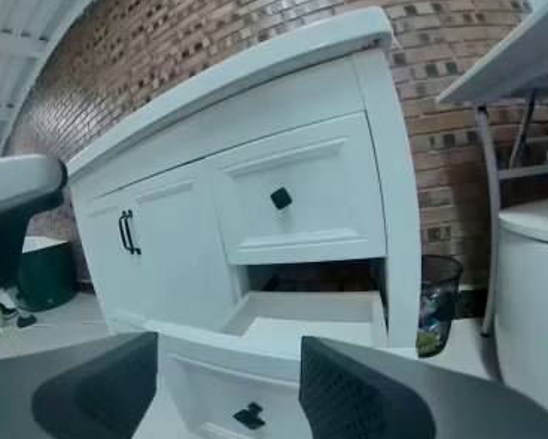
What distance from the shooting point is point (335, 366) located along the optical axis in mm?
68

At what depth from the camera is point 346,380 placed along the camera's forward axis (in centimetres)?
6.3

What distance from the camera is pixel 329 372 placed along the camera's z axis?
7.1 cm

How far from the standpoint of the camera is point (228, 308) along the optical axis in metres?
0.453

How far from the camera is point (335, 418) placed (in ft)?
0.215

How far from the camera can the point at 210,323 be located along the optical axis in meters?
0.483
